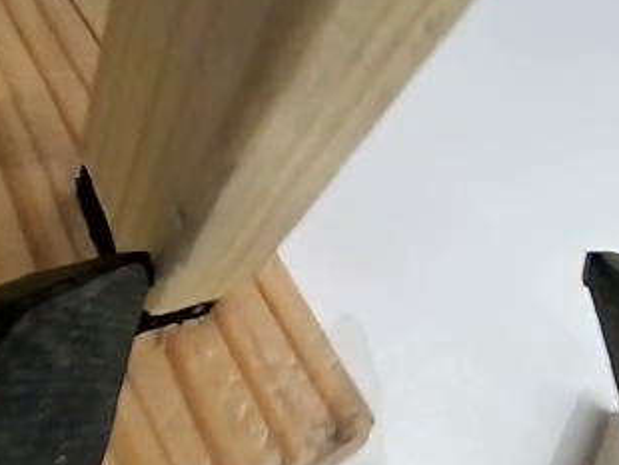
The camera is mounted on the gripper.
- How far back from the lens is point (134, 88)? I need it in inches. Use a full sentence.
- From where the picture was taken, point (134, 88) is about 3.8 inches away.
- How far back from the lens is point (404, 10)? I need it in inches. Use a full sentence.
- From where the picture was taken, point (404, 10) is about 2.4 inches away.
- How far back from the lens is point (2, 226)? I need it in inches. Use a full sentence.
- From where the picture was taken, point (2, 226) is about 4.8 inches away.
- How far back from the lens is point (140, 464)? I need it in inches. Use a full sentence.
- From where the picture was taken, point (140, 464) is about 4.1 inches away.
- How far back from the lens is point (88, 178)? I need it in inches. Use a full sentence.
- From where the picture was taken, point (88, 178) is about 4.9 inches away.
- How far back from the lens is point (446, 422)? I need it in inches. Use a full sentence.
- From where the picture was taken, point (446, 422) is about 5.2 inches away.
